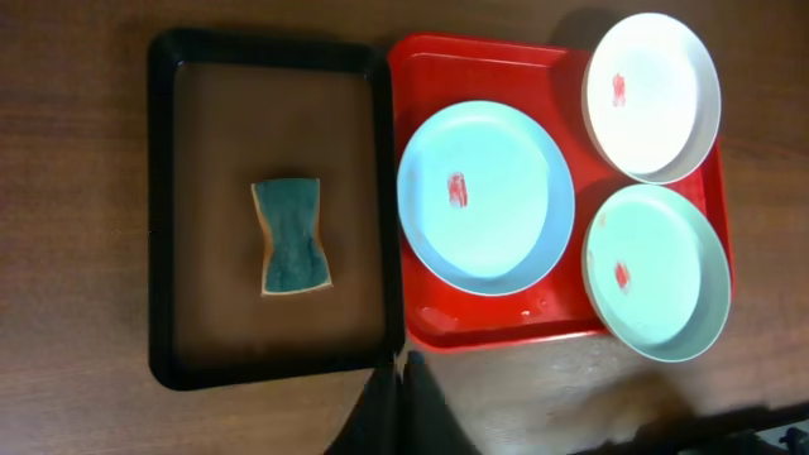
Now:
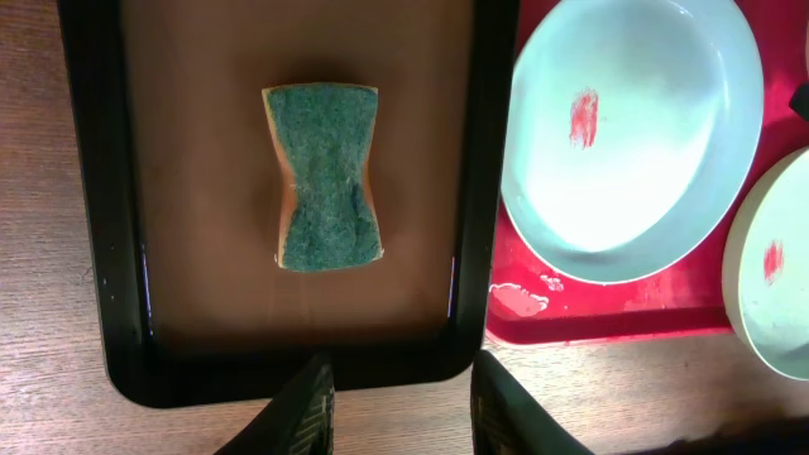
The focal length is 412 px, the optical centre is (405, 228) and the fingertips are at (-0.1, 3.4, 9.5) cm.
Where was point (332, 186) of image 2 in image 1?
[295, 237]
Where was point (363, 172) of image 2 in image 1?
[314, 228]
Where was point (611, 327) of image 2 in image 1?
[516, 334]
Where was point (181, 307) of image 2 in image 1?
[195, 333]
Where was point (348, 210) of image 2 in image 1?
[305, 251]
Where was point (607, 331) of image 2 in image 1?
[513, 337]
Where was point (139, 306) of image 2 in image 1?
[168, 333]
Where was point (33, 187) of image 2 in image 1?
[107, 256]
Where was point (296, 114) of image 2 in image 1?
[271, 195]
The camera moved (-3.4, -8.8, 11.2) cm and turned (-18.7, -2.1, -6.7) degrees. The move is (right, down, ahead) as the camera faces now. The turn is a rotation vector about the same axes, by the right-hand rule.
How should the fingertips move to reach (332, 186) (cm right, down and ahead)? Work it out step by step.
Same point in image 1: (295, 237)
Lens distortion: small
Without the rotation = (295, 237) rotated by (18.7, 2.1, 6.7) degrees = (314, 86)
Shift in y = 86 - 186 = -100 px
Pixels from centre = 86 - 228 = -142 px
Depth = (focal length * move down - pixels from centre * move ahead) / shift = (412 * (-8.8) - (-142) * 11.2) / (-100) = (-3625.6 - (-1590.4)) / (-100) = -2035.2 / (-100) = 20.4 cm
Right of the camera = (x - centre x) * depth / focal length = (332 - 405) * 20.4 / 412 = -3.6 cm
Down from the camera = (y - centre y) * depth / focal length = (186 - 228) * 20.4 / 412 = -2.1 cm
From the fingertips = (right, down, depth) - fingertips = (-3.6, -2.1, 20.4) - (-0.1, 3.4, 9.5) = (-3.5, -5.5, 10.9) cm
Between the fingers? no
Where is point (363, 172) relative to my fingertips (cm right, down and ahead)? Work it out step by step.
Same point in image 1: (314, 228)
Lens distortion: small
Without the rotation = (314, 228) rotated by (18.7, 2.1, 6.7) degrees = (334, 79)
Shift in y = 79 - 172 = -93 px
Pixels from centre = 79 - 228 = -149 px
Depth = (focal length * move down - pixels from centre * move ahead) / shift = (412 * (-8.8) - (-149) * 11.2) / (-93) = (-3625.6 - (-1668.8)) / (-93) = -1956.8 / (-93) = 21.0 cm
Right of the camera = (x - centre x) * depth / focal length = (363 - 405) * 21.0 / 412 = -2.1 cm
Down from the camera = (y - centre y) * depth / focal length = (172 - 228) * 21.0 / 412 = -2.9 cm
From the fingertips = (right, down, depth) - fingertips = (-2.1, -2.9, 21.0) - (-0.1, 3.4, 9.5) = (-2.0, -6.3, 11.5) cm
Between the fingers? no
